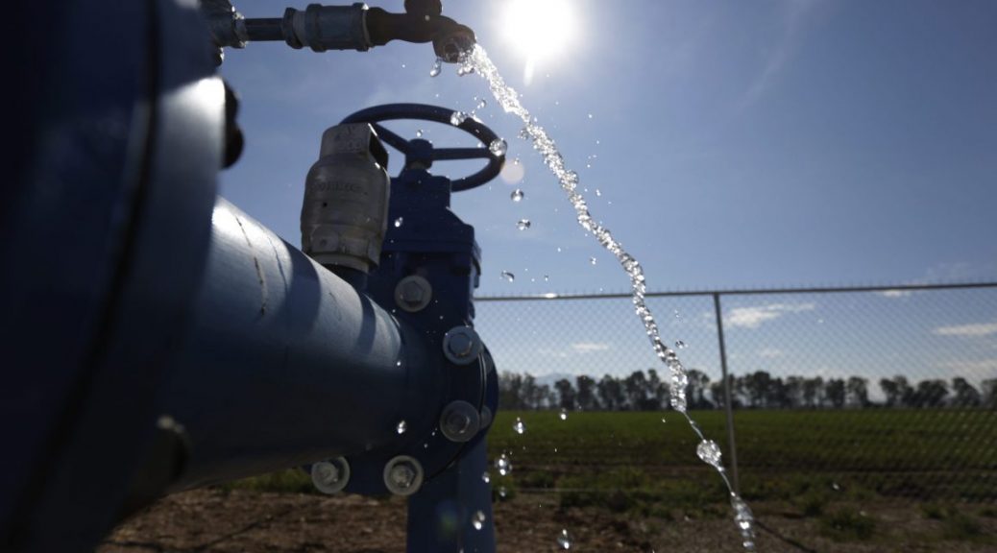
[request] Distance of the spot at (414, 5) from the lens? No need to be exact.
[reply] 97 cm
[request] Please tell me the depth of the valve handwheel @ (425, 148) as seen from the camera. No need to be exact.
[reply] 135 cm
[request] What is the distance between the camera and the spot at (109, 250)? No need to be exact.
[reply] 35 cm
